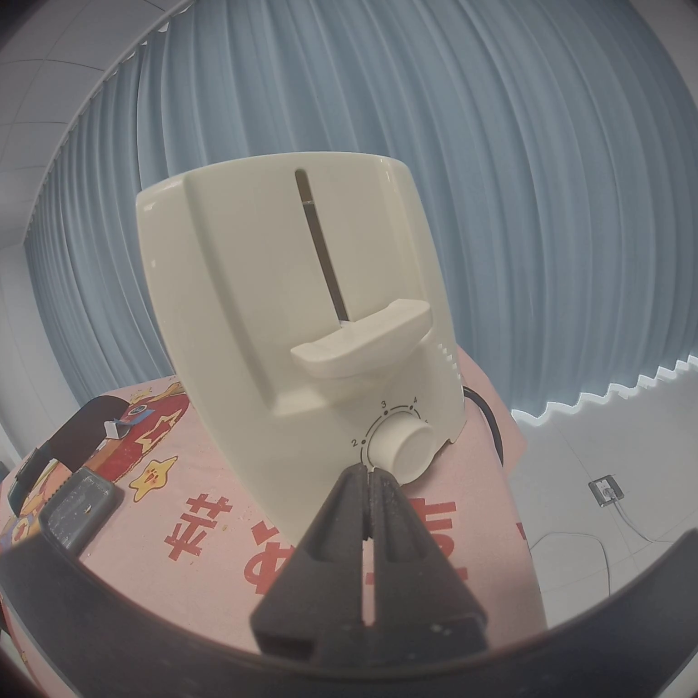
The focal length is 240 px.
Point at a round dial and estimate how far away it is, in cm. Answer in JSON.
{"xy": [398, 451], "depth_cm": 8.5}
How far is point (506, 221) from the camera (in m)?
0.691
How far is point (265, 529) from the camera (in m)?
0.105
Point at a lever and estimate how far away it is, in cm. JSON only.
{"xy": [360, 339], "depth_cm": 6.7}
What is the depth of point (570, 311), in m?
0.782
